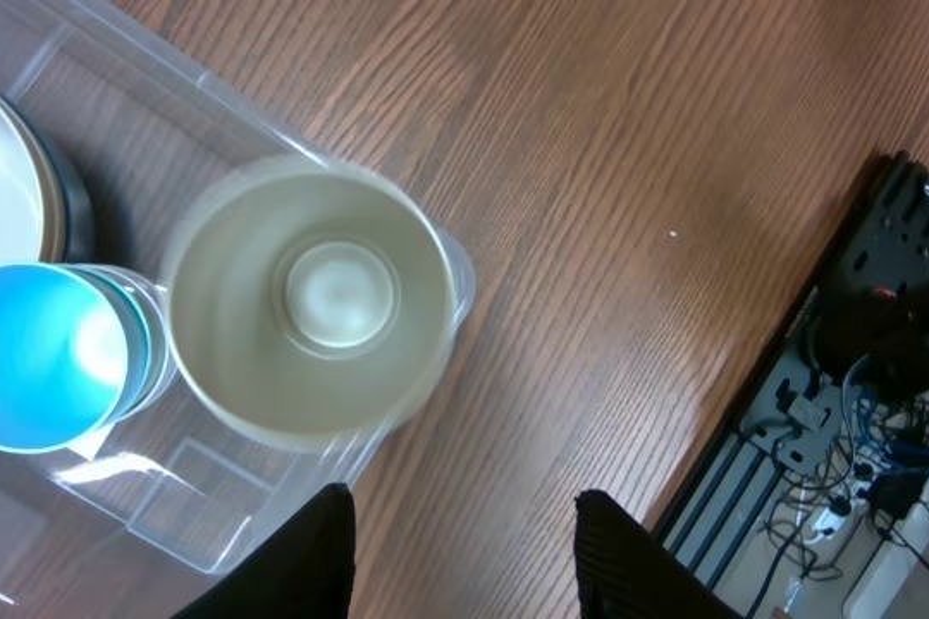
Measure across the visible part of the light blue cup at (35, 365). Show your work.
Physical size ≈ 7.8 cm
Opposite edges: (24, 265), (46, 451)
Size in the image = √((46 − 24)² + (451 − 265)²) = 187 px
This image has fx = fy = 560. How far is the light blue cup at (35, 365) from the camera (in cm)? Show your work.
Distance from the camera = focal length × physical size / size in the image = 560 × 7.8 / 187 = 23.4 cm
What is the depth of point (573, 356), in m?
0.407
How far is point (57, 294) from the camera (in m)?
0.250
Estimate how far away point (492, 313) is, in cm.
39.8
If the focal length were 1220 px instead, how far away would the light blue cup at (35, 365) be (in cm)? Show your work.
Distance from the camera = focal length × physical size / size in the image = 1220 × 7.8 / 187 = 50.9 cm
